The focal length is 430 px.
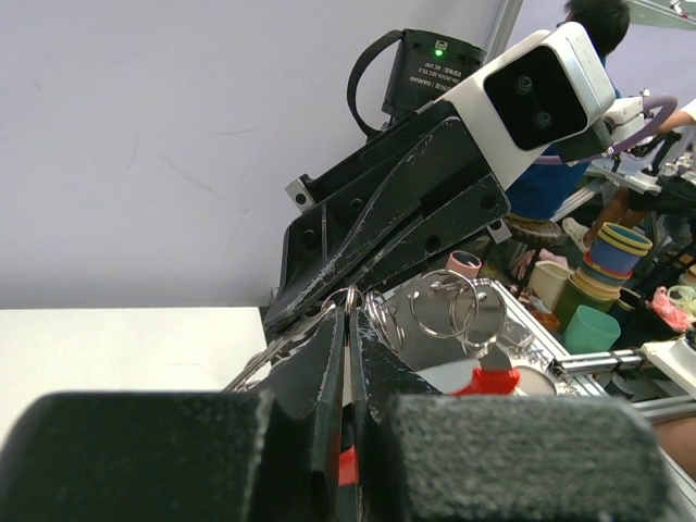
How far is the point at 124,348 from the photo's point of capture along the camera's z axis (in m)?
0.632

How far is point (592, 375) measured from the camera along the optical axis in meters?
0.853

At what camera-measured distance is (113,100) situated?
0.587 metres

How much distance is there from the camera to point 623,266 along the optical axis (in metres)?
2.298

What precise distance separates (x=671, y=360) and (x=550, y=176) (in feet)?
3.701

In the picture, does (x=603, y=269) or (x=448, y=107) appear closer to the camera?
(x=448, y=107)

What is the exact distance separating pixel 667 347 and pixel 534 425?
3.651ft

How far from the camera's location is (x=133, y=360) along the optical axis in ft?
2.030

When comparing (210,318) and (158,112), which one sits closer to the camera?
(158,112)

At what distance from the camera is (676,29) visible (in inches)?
111.00

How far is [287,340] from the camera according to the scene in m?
0.165

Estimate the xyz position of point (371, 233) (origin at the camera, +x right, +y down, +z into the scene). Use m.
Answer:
(0.009, -0.015, 0.185)

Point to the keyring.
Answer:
(446, 306)

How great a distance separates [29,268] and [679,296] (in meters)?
2.986

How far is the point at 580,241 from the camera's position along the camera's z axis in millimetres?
2994

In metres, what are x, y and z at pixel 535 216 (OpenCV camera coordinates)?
(0.840, -0.230, 1.932)

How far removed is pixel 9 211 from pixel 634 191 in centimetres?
317.5

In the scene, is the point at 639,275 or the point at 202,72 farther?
the point at 639,275
